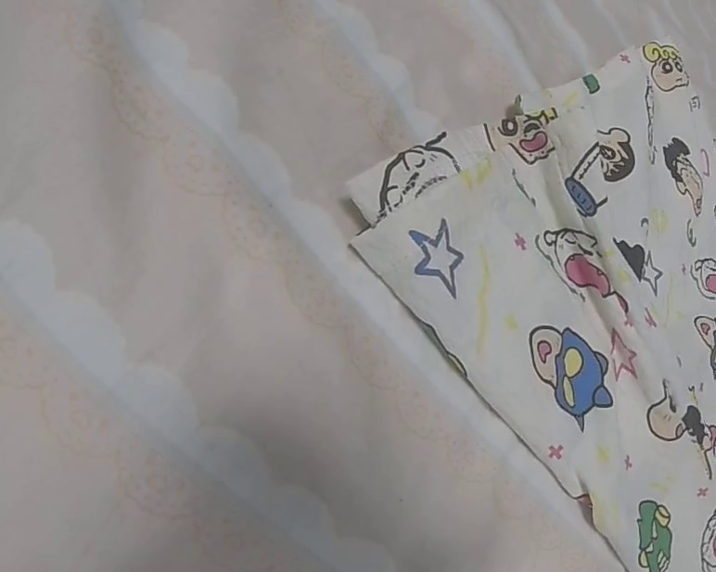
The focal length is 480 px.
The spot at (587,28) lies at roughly 29.2 centimeters from the camera.
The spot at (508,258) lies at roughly 19.2 centimeters from the camera.
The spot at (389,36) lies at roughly 21.2 centimeters from the camera.
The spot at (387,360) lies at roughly 17.3 centimeters from the camera.
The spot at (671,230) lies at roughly 28.5 centimeters from the camera.
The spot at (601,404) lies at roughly 20.1 centimeters from the camera.
